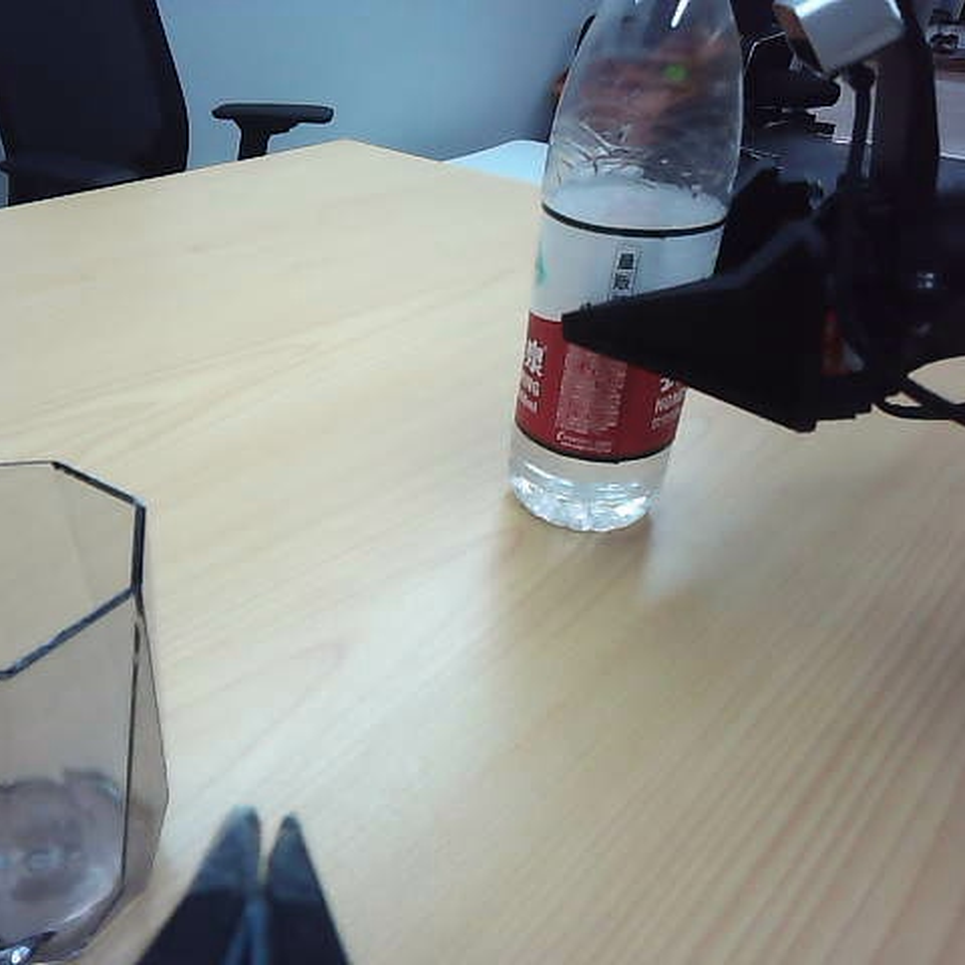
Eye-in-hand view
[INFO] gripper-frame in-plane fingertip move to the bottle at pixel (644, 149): 0.101 meters right, then 0.030 meters up
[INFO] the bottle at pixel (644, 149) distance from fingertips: 0.270 meters
